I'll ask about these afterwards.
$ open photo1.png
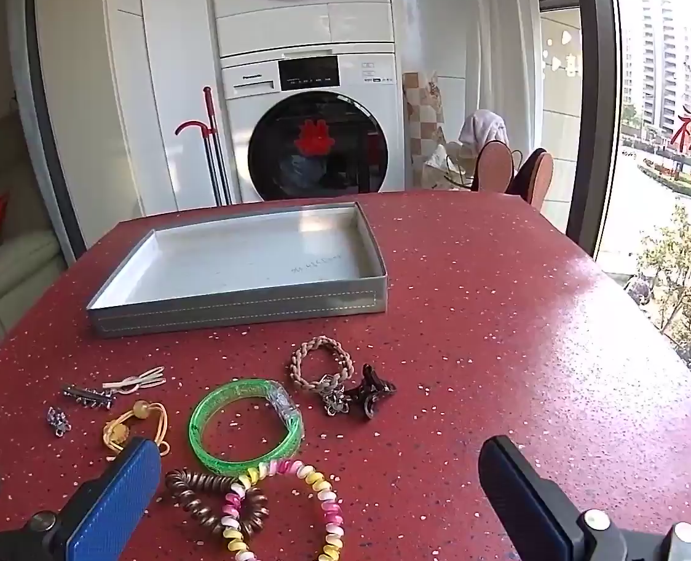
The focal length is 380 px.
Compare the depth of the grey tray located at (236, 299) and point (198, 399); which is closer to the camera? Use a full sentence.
Measured from the camera, the closer of the grey tray located at (236, 299) and point (198, 399) is point (198, 399).
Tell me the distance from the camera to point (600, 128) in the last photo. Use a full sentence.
Seen from the camera, point (600, 128) in the last photo lies at a depth of 0.816 meters.
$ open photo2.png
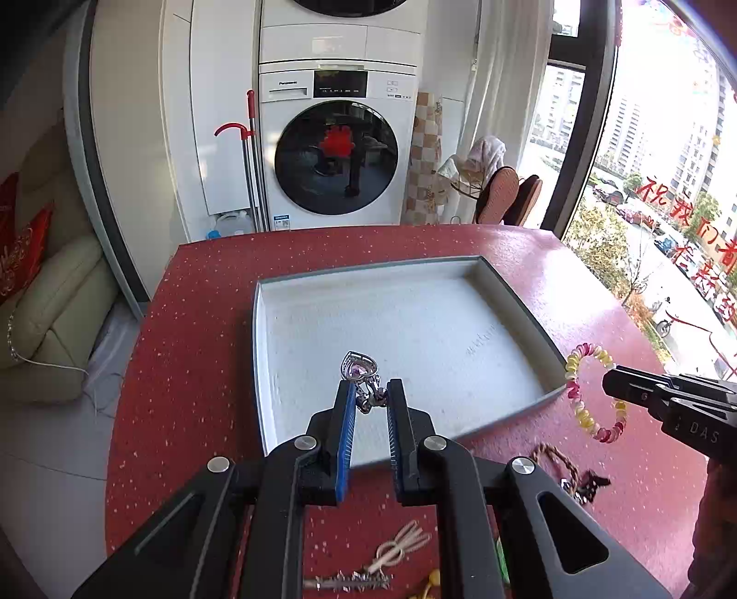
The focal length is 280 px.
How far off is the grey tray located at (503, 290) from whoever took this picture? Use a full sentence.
Relative to the camera, the grey tray located at (503, 290) sits at a depth of 0.330 meters.
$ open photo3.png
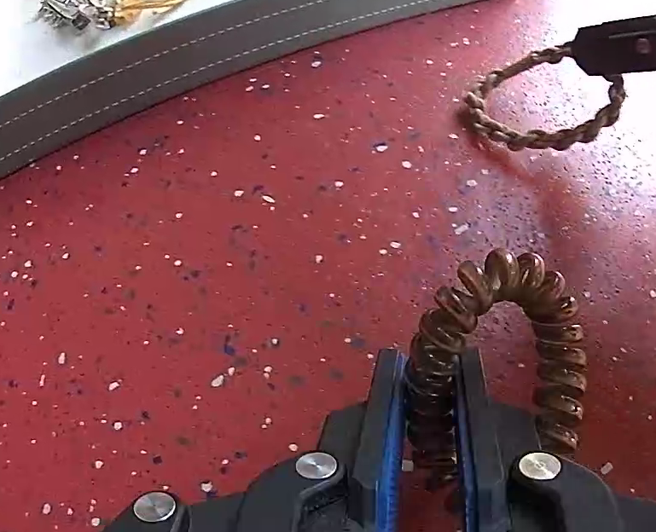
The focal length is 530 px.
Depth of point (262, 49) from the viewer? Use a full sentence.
The distance from the camera to point (262, 49) comes out to 0.210 meters.
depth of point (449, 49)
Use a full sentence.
In camera coordinates, point (449, 49) has a depth of 0.218 meters.
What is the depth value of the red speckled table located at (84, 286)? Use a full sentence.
The range from the camera to the red speckled table located at (84, 286) is 0.165 meters.
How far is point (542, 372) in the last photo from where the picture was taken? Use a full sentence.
The photo places point (542, 372) in the last photo at a depth of 0.109 meters.
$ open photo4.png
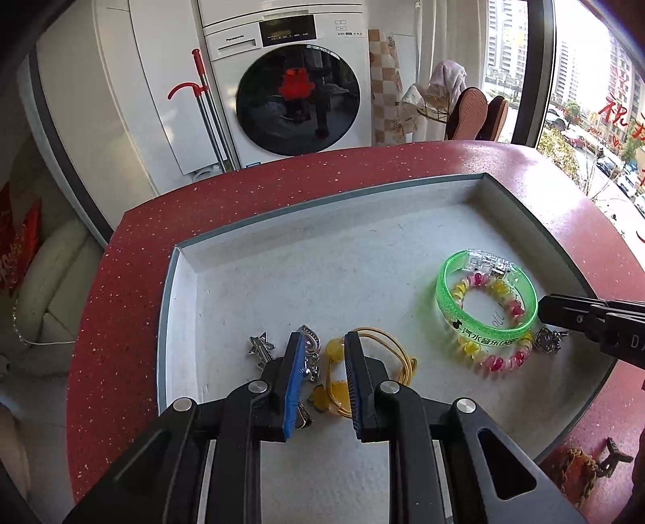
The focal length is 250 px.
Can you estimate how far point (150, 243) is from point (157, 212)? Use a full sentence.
The 3D distance between point (157, 212) and point (150, 243) comes to 0.067 meters.
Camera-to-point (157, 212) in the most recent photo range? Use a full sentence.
From the lens, point (157, 212) in the most recent photo is about 0.274 meters away.
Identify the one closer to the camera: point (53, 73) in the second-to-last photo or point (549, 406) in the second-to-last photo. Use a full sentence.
Measured from the camera, the closer of point (53, 73) in the second-to-last photo and point (549, 406) in the second-to-last photo is point (549, 406) in the second-to-last photo.
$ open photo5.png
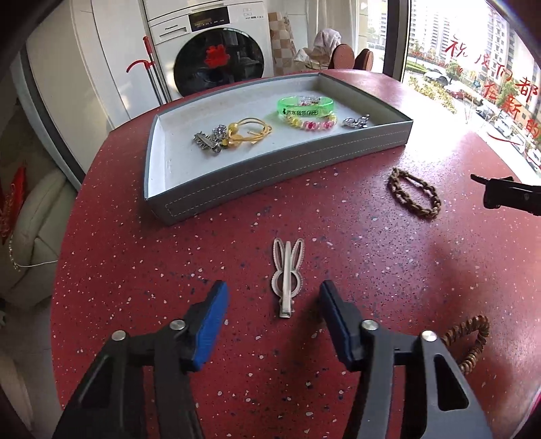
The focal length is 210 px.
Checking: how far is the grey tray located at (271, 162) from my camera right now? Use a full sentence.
The range from the camera to the grey tray located at (271, 162) is 0.157 meters.
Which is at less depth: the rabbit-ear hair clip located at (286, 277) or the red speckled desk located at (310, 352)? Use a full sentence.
Between the rabbit-ear hair clip located at (286, 277) and the red speckled desk located at (310, 352), the one more in the foreground is the red speckled desk.
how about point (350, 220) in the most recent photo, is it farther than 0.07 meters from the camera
Yes
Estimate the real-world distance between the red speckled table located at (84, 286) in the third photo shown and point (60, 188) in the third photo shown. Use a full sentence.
The straight-line distance between the red speckled table located at (84, 286) in the third photo shown and point (60, 188) in the third photo shown is 0.049 meters.
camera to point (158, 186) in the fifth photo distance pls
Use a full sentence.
The distance between the lens and point (158, 186) in the fifth photo is 0.174 meters.
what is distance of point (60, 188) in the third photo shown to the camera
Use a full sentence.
The z-distance from the camera to point (60, 188) in the third photo shown is 0.189 meters.
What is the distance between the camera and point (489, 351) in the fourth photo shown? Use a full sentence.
The range from the camera to point (489, 351) in the fourth photo shown is 0.119 meters.
